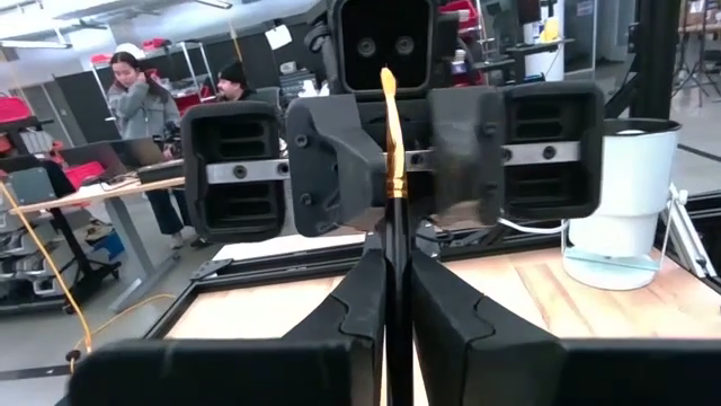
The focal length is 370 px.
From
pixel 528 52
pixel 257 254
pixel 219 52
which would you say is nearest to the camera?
pixel 257 254

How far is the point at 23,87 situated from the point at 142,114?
129.42 inches

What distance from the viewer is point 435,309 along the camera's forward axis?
0.240ft

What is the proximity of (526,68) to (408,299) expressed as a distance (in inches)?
156.55

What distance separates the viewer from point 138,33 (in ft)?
14.39

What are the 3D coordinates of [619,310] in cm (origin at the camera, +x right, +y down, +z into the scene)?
(29.3, 12.0, 41.5)

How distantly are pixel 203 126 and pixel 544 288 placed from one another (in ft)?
1.51

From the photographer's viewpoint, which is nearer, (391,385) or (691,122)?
(391,385)

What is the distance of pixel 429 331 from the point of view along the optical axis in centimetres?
7.8

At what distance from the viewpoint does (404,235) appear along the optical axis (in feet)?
0.34

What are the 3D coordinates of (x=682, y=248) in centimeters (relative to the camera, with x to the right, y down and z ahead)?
(40.3, 5.4, 45.7)

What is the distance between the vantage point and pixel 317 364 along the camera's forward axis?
35mm

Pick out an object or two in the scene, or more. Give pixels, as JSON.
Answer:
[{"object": "paintbrush", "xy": [393, 169]}]

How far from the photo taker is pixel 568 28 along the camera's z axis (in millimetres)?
4685

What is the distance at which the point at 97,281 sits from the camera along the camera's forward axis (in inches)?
102.76

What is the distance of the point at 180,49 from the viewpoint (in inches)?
156.73

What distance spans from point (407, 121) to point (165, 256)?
10.383 feet

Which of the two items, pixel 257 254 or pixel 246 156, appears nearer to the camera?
pixel 246 156
